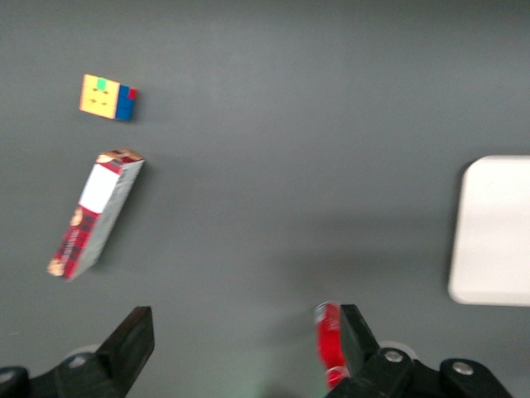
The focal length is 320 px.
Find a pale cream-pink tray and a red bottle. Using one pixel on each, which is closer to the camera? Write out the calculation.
Pale cream-pink tray: pixel (496, 232), depth ≈ 56.1 cm
Red bottle: pixel (330, 347), depth ≈ 48.3 cm
Compare the depths: 48.3 < 56.1
Closer: red bottle
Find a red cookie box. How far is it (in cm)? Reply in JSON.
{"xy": [95, 213], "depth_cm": 51.7}
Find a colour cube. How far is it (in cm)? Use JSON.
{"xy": [108, 96], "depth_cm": 50.1}
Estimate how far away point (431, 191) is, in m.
0.557
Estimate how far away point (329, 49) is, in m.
0.517
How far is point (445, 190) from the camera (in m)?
0.554
